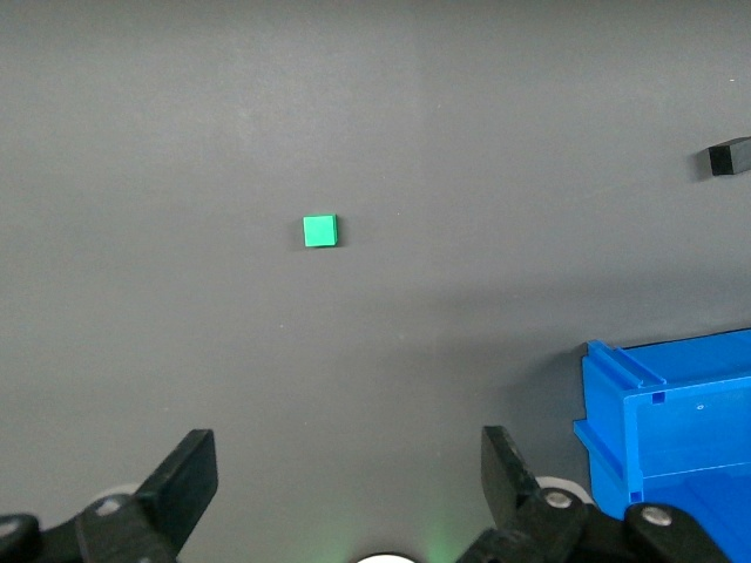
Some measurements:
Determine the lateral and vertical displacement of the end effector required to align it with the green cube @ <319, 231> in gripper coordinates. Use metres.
0.062 m to the left, 0.094 m up.
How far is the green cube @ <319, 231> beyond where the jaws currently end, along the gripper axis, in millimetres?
About 393 mm.
